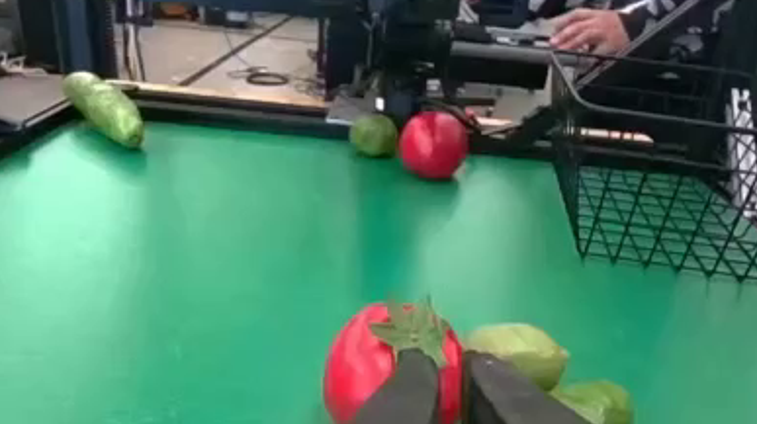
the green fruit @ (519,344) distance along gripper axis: 190 millimetres
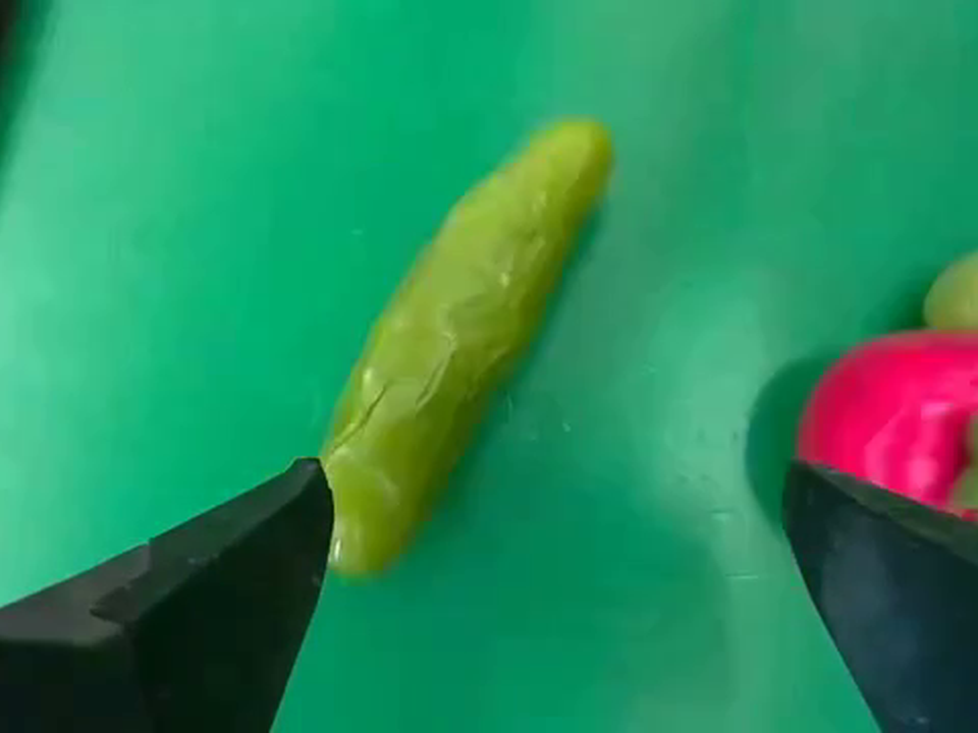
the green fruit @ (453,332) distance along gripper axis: 86 millimetres
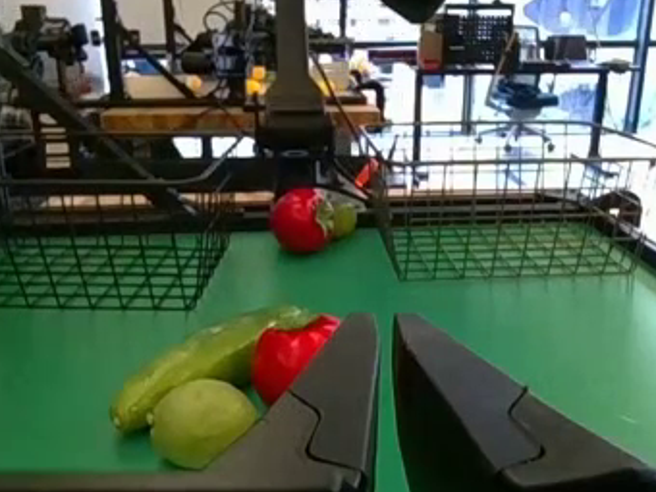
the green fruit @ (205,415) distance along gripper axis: 201 millimetres
